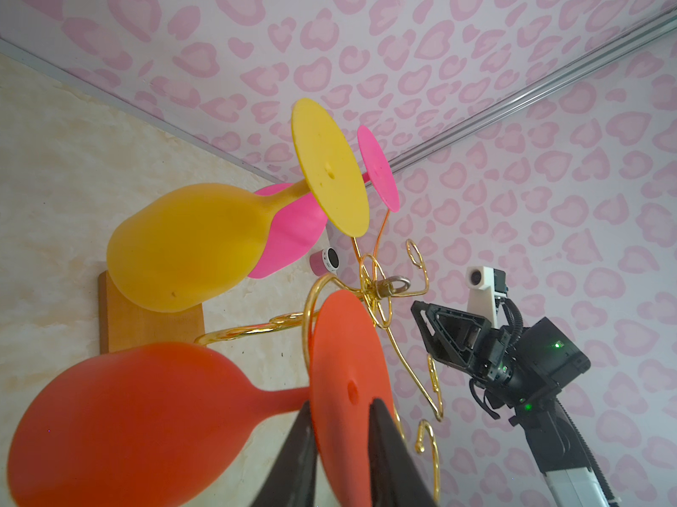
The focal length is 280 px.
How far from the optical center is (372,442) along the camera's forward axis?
0.08 m

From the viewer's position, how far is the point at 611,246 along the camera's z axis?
633mm

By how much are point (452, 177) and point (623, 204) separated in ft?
1.23

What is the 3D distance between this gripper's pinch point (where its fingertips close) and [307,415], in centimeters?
1.6

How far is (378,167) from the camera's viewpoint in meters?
0.25

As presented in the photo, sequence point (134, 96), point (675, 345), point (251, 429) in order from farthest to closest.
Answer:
point (675, 345), point (134, 96), point (251, 429)

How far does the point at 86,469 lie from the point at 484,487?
884 millimetres

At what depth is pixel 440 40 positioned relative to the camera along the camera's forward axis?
1.735ft

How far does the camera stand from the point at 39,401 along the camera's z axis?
0.13 metres

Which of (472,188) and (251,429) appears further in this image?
(472,188)

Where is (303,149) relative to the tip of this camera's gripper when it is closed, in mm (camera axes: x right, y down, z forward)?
(-17, -97, 41)

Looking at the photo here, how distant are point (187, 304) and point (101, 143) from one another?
343mm

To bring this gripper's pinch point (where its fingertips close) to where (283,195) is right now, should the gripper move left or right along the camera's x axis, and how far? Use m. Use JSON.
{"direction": "left", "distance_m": 0.034}

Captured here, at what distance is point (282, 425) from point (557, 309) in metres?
0.67

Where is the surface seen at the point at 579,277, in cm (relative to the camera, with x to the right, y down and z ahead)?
(56.3, 5.3, 65.5)

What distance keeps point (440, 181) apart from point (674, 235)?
499 millimetres

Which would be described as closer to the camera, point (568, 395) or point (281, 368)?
point (281, 368)

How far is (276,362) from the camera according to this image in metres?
0.55

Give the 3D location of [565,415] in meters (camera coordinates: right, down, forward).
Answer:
(0.304, 0.203, 0.375)

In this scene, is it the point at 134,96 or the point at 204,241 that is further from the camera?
the point at 134,96

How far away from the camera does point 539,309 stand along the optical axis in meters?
0.69

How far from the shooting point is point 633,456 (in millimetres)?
582

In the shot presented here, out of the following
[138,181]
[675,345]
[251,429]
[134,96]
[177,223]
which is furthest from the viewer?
[675,345]

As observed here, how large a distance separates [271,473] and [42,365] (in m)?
0.35

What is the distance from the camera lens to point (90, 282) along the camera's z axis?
0.34m

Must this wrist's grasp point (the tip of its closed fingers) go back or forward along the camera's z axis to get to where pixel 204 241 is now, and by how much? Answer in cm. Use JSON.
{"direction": "forward", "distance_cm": 8.0}

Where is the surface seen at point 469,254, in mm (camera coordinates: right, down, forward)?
(359, 4, 771)
